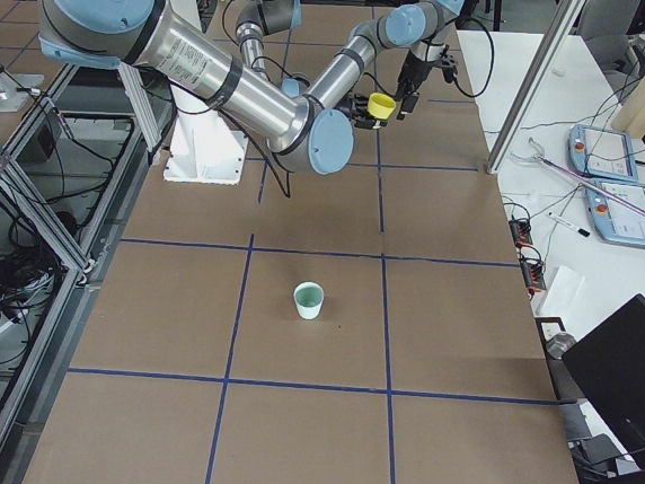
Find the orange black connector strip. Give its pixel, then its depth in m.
(532, 271), 1.281 m
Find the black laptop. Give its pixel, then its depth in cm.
(619, 367), 82.8 cm
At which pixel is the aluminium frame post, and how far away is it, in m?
(555, 41), 1.055 m
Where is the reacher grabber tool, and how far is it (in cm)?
(591, 184), 151.8 cm
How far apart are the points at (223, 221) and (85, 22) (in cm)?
79.7
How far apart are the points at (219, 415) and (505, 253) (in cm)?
92.9
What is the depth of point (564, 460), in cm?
92.0
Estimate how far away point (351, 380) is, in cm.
102.3
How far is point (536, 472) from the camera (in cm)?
90.8
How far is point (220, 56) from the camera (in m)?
0.65
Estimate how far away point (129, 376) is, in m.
1.03
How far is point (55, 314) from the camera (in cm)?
194.6
